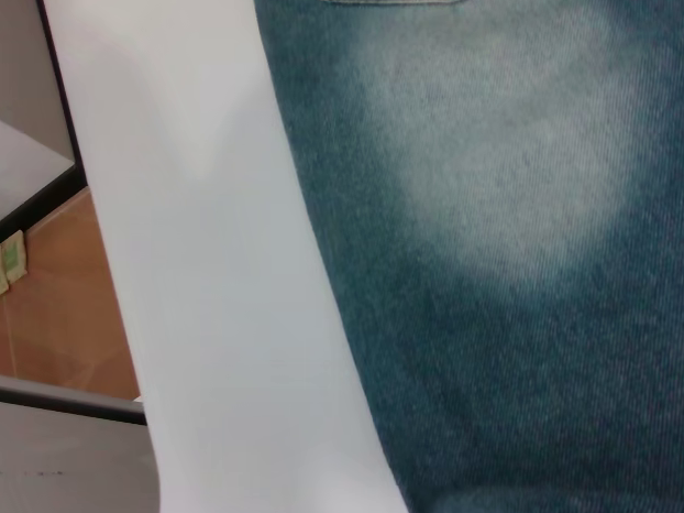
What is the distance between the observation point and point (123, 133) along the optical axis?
1.094 ft

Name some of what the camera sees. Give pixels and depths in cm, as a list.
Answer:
- orange floor (55, 312): 144.5 cm

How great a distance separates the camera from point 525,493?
0.201 m

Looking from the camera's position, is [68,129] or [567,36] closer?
[567,36]

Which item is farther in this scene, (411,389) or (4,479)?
(4,479)

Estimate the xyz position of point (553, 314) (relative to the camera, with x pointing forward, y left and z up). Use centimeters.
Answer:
(21.5, -6.8, -1.9)

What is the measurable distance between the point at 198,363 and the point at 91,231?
1306 millimetres

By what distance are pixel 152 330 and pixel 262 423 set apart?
0.230 ft

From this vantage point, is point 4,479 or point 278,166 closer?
point 278,166

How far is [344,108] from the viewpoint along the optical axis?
0.902 ft

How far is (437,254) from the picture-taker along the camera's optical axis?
0.782 ft

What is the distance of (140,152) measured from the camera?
1.062ft

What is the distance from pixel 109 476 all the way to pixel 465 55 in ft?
1.655

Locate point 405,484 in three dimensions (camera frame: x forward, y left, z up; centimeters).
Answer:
(21.7, -2.1, -7.4)

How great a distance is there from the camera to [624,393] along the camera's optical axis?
0.199 meters

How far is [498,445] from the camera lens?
209 millimetres

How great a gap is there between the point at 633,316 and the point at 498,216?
5.5cm

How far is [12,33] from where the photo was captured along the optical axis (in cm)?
159.2
